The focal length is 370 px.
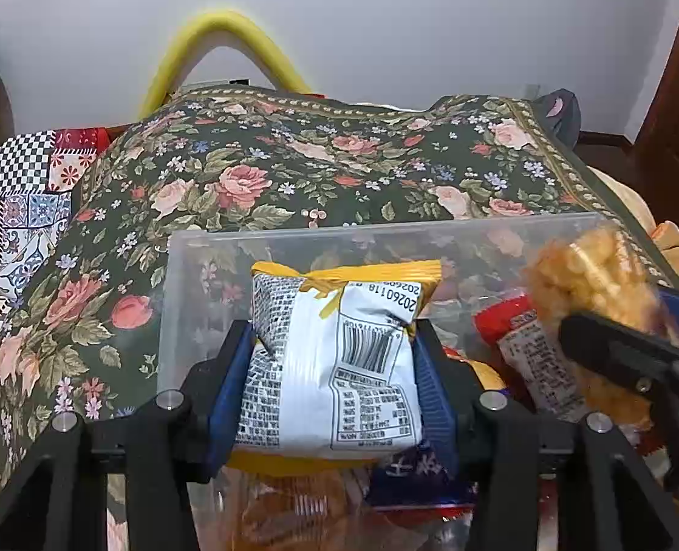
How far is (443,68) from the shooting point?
47.60 inches

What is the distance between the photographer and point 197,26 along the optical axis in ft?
3.000

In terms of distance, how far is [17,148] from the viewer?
19.94 inches

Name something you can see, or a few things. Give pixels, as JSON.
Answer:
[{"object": "puff pack", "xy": [587, 290]}, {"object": "clear plastic bin", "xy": [211, 255]}, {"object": "dark floral bedspread", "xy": [333, 158]}]

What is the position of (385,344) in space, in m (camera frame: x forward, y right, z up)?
(0.103, 0.013, -0.020)

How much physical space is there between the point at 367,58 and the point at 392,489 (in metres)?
1.316

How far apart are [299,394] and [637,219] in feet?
1.395

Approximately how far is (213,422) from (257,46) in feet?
4.094

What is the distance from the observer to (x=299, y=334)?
0.098m

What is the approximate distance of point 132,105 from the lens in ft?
3.522

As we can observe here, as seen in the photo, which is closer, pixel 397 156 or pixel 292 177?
pixel 292 177

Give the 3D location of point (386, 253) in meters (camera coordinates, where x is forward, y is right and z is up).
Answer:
(0.176, 0.022, 0.010)

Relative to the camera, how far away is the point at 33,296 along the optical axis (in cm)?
24.8

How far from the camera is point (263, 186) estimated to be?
0.286m

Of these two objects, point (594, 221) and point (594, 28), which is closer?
point (594, 221)

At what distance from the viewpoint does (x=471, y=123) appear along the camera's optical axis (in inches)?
16.77

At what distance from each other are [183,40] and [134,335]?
113.4 cm

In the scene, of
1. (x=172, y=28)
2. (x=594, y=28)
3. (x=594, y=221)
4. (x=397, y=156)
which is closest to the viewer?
(x=594, y=221)
